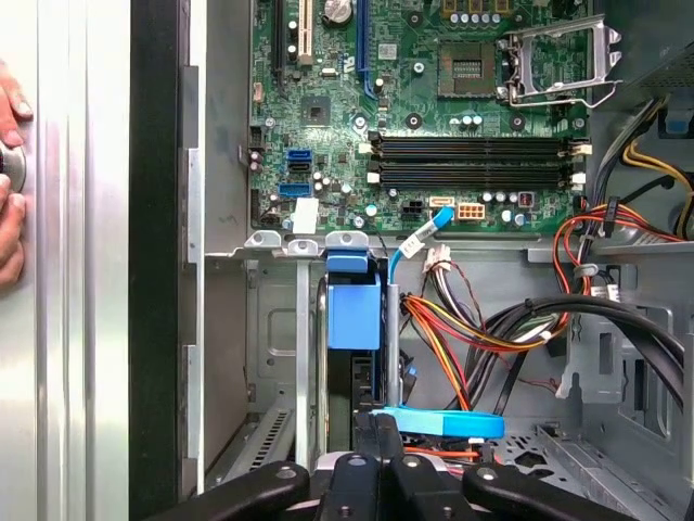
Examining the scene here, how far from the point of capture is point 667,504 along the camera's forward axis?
0.23 m

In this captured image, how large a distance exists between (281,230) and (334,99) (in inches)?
4.14

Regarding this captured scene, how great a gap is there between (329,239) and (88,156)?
27.2 centimetres

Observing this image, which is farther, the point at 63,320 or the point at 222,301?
the point at 63,320

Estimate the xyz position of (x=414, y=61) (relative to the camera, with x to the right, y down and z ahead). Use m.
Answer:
(0.050, -0.151, 0.315)

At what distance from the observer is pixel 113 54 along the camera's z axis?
33.9 centimetres

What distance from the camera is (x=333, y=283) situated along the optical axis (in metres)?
0.18

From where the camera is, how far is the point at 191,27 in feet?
0.55

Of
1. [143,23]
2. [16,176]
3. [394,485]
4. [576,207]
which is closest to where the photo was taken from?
[394,485]

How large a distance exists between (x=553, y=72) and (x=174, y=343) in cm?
31.4

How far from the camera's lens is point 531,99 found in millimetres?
308

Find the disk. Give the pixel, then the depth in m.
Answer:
(354, 308), 0.175 m

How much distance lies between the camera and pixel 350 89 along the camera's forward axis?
0.32m

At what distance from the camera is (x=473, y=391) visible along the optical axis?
265mm

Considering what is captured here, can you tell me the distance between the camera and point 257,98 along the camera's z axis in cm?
31.6

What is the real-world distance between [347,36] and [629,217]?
23.2 cm

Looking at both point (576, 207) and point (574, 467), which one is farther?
point (576, 207)

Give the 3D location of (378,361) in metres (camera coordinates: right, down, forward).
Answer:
(0.014, 0.042, 0.190)
